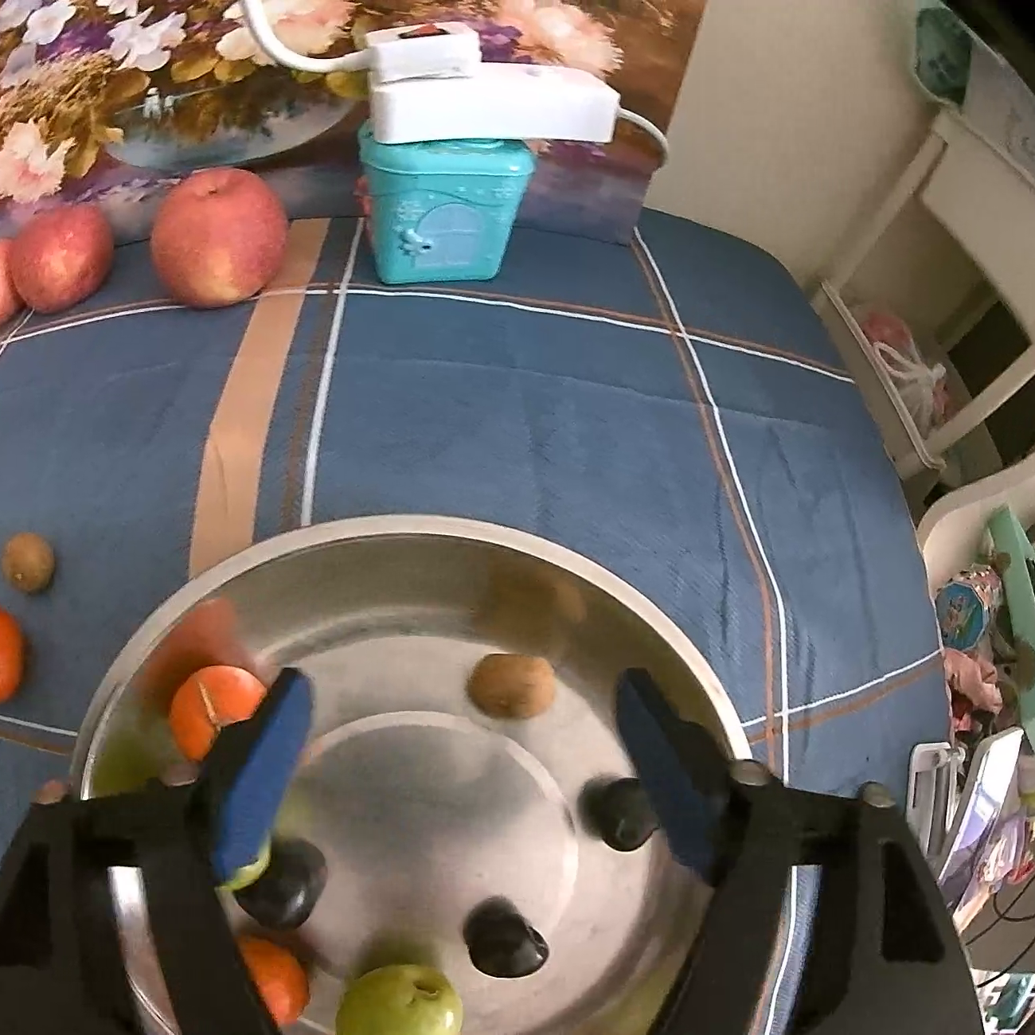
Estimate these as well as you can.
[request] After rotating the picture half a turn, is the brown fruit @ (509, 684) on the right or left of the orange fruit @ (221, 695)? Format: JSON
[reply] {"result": "left"}
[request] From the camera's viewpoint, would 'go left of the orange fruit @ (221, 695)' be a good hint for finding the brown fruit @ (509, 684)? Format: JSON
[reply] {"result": "no"}
